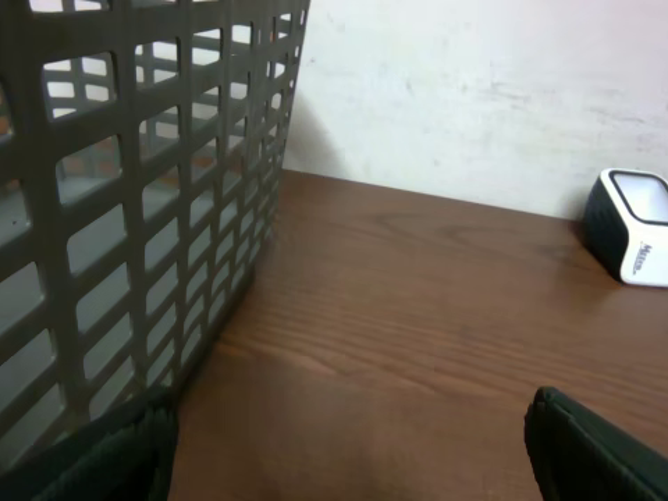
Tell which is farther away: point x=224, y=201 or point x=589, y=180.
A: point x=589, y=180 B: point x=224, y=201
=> A
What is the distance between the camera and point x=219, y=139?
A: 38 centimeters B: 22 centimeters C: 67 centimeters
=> B
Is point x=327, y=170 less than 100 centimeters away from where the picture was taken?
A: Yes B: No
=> A
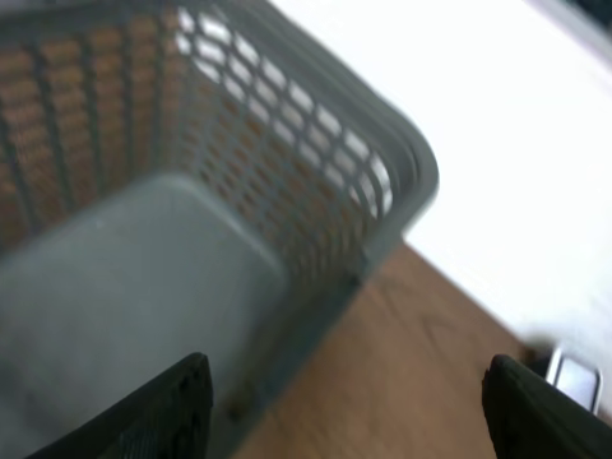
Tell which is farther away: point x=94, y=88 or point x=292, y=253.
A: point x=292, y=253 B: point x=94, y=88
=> A
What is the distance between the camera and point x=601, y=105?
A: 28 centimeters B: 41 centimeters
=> B
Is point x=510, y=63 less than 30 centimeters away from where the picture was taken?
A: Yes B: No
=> B
